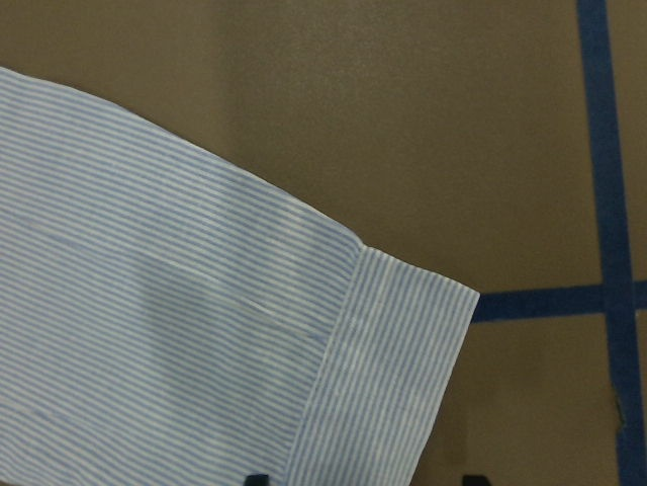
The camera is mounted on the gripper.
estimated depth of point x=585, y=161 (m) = 0.161
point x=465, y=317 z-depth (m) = 0.162
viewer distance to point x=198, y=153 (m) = 0.170
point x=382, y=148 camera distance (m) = 0.166
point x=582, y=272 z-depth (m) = 0.161
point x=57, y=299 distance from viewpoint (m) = 0.173
